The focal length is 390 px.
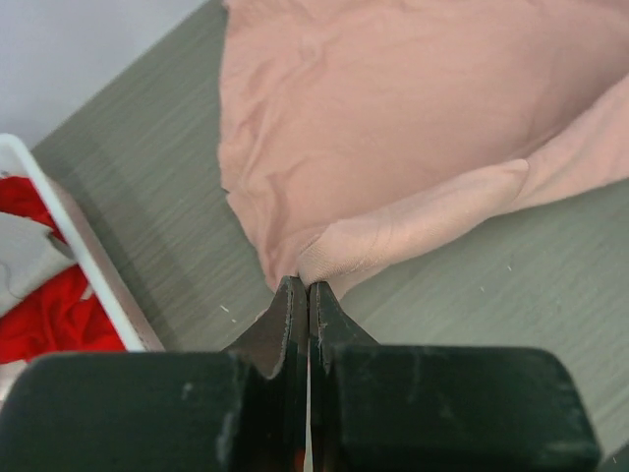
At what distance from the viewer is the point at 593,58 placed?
416 millimetres

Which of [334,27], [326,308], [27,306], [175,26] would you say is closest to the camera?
[326,308]

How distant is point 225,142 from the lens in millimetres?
480

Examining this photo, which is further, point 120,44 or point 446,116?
point 120,44

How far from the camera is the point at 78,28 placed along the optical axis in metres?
0.466

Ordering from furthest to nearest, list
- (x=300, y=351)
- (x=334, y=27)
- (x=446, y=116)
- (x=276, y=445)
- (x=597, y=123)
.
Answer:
(x=334, y=27)
(x=446, y=116)
(x=597, y=123)
(x=300, y=351)
(x=276, y=445)

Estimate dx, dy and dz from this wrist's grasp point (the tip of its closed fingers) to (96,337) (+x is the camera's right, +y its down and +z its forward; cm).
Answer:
(-20.2, 7.5, 21.0)

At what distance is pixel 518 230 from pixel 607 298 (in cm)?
10.0

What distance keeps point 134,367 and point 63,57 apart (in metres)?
0.590

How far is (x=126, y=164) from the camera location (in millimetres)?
506

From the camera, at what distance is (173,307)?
0.448 metres

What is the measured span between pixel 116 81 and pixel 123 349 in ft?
1.267

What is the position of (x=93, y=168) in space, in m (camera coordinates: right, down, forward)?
(-0.298, -0.094, 0.515)

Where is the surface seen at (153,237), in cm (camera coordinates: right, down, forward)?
(-19.9, -0.1, 47.3)

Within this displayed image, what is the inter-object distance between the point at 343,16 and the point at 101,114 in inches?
13.97

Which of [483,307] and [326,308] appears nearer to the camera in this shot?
[326,308]

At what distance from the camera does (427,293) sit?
15.59 inches

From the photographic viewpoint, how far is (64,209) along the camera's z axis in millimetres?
385

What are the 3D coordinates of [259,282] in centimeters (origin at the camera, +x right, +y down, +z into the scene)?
(-6.2, 5.0, 43.4)

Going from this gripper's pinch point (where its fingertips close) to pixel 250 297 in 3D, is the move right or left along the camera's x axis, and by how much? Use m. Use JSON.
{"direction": "left", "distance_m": 0.070}

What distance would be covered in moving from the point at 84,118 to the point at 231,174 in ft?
0.823

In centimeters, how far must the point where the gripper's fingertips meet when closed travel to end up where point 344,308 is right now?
26.8

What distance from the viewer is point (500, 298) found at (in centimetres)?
38.1

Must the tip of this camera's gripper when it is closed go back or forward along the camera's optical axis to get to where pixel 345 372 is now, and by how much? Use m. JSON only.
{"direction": "back", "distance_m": 0.113}

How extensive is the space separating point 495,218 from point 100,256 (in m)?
0.435

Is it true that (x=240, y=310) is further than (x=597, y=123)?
Yes

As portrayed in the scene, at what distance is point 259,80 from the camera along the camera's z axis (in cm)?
49.1
